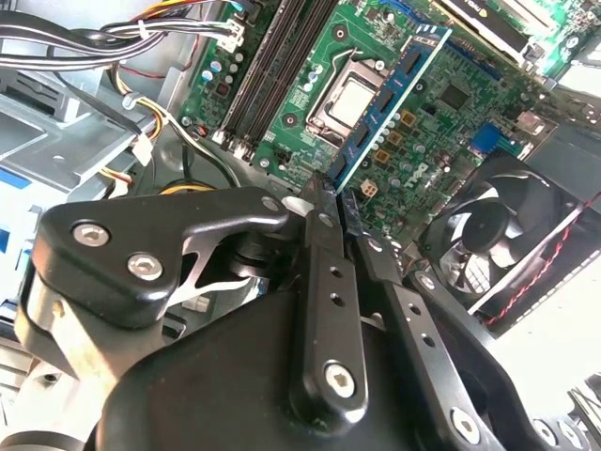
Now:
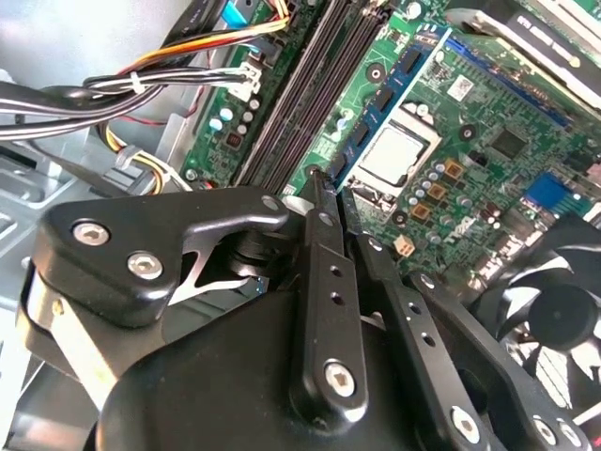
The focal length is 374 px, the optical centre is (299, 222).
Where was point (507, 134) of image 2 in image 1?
[452, 88]
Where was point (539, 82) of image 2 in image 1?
[460, 31]
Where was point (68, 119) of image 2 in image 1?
[87, 56]
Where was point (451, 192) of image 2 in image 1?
[408, 140]
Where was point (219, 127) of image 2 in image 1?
[210, 78]
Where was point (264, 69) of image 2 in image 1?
[247, 28]
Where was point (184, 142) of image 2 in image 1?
[181, 93]
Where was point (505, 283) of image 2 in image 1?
[449, 212]
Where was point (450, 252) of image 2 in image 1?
[410, 196]
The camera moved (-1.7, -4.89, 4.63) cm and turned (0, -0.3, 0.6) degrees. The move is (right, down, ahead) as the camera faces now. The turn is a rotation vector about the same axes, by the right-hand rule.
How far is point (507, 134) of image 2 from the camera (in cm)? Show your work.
Same point in image 1: (452, 88)
Lens distortion: small
Without the rotation = (452, 88) rotated by (0, 0.3, -0.6) degrees = (453, 86)
Parallax in x = 453 - 507 = -54 px
Pixels from centre = 453 - 299 = 154 px
Depth = (focal length × move right - pixels from centre × move ahead) / parallax = (374 × (-1.7) - 154 × 4.63) / (-54) = (-635.8 - 713.02) / (-54) = -1348.82 / (-54) = 25.0 cm
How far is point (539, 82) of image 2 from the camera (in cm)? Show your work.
Same point in image 1: (460, 31)
Lens distortion: small
Without the rotation = (460, 31) rotated by (0, 0.3, -0.6) degrees = (460, 29)
Parallax in x = 460 - 539 = -79 px
Pixels from centre = 460 - 299 = 161 px
Depth = (focal length × move right - pixels from centre × move ahead) / parallax = (374 × (-1.7) - 161 × 4.63) / (-79) = (-635.8 - 745.43) / (-79) = -1381.23 / (-79) = 17.5 cm
